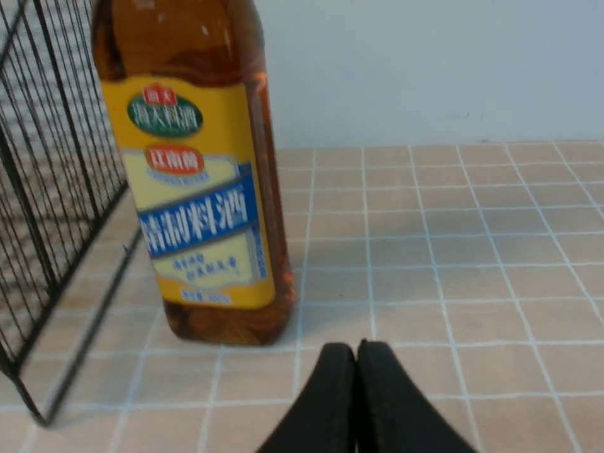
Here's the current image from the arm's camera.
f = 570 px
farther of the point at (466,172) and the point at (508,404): The point at (466,172)
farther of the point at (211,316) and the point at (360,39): The point at (360,39)
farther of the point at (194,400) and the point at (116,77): The point at (194,400)
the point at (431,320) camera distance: 36.6 cm
